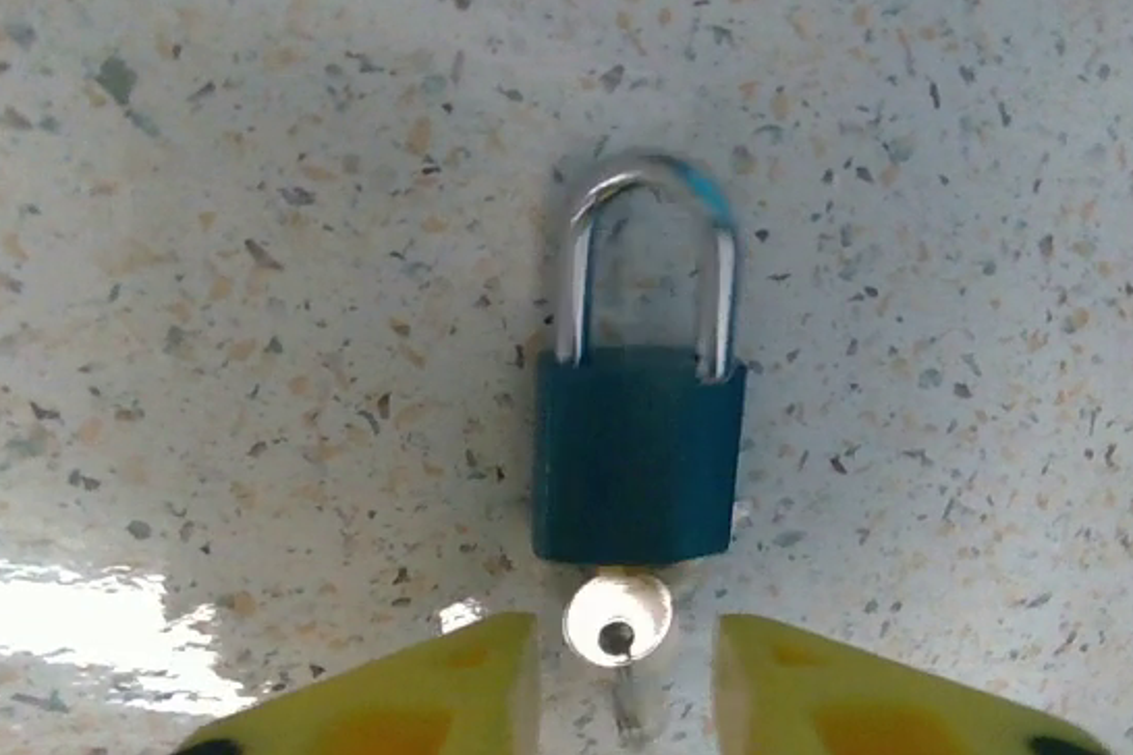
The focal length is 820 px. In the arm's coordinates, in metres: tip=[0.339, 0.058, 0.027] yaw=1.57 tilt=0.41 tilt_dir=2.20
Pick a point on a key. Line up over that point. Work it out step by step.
Key: at (617, 619)
Where the gripper would land: (599, 610)
Gap right in the picture ≈ 0.003 m
Gap up in the picture ≈ -0.002 m
Picture right, in the arm's axes = (cos(yaw), sin(yaw)) = (cos(1.57), sin(1.57)) = (0.001, 1.000)
Picture up, in the arm's axes = (-sin(yaw), cos(yaw)) = (-1.000, 0.001)
Move = gap right · picture right + gap up · picture up = 0.003 · (0.001, 1.000) + (-0.002) · (-1.000, 0.001) = (0.002, 0.003) m
New position = tip + move = (0.339, 0.058) + (0.002, 0.003) = (0.341, 0.061) m
Distance to move = √(0.002² + 0.003²) = 0.004 m
Lined up already (within 0.02 m)? 0.004 < 0.02, so yes
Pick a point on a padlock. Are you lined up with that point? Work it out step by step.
Padlock: at (638, 449)
Where the gripper would land: (599, 610)
Gap right in the picture ≈ 0.005 m
Gap up in the picture ≈ 0.022 m
Picture right, in the arm's axes = (cos(yaw), sin(yaw)) = (cos(1.57), sin(1.57)) = (0.001, 1.000)
Picture up, in the arm's axes = (-sin(yaw), cos(yaw)) = (-1.000, 0.001)
Move = gap right · picture right + gap up · picture up = 0.005 · (0.001, 1.000) + 0.022 · (-1.000, 0.001) = (-0.022, 0.005) m
New position = tip + move = (0.339, 0.058) + (-0.022, 0.005) = (0.317, 0.063) m
Distance to move = √((-0.022)² + 0.005²) = 0.023 m
Lined up (within 0.02 m)? 0.023 ≥ 0.02, so no
